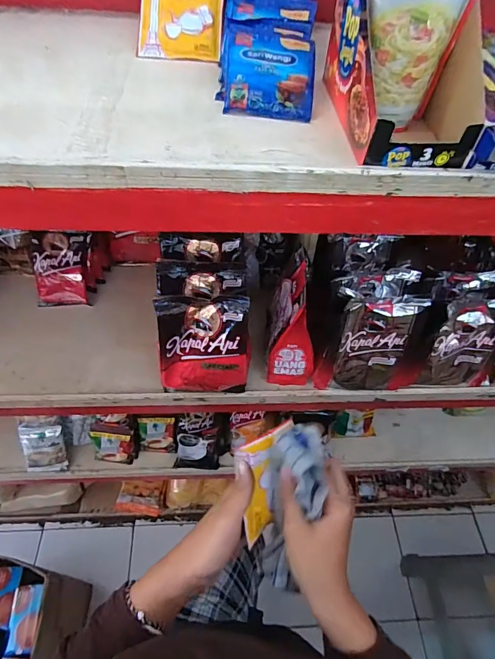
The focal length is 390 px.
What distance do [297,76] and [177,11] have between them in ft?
0.614

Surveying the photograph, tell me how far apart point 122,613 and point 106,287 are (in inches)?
22.80

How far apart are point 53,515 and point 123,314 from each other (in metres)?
0.950

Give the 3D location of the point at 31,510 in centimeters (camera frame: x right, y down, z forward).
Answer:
(-70.5, 59.0, 126.7)

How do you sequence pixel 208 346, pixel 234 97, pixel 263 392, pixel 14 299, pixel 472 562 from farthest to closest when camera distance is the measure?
pixel 472 562 → pixel 14 299 → pixel 263 392 → pixel 208 346 → pixel 234 97

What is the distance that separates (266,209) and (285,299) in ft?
0.806

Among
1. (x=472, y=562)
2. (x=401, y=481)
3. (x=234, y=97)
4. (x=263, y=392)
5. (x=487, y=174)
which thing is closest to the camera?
(x=487, y=174)

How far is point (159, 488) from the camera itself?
1.249m

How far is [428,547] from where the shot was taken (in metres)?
1.319

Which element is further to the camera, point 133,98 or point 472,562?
point 472,562

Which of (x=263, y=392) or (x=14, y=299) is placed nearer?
(x=263, y=392)

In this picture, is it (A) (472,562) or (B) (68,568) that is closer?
(A) (472,562)

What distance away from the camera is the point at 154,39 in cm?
45.6

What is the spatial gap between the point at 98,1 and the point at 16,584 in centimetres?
117.3

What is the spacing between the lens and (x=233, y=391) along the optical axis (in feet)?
2.080

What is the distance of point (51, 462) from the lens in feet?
2.991

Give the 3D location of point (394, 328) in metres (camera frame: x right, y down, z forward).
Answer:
(0.213, -0.001, 0.562)

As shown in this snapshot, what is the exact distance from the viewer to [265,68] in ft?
1.282

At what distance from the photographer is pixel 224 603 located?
0.563m

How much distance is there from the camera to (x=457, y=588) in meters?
1.067

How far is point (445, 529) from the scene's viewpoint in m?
1.361

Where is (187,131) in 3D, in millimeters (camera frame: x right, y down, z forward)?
(-56, -184, 364)

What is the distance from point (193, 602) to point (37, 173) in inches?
22.35
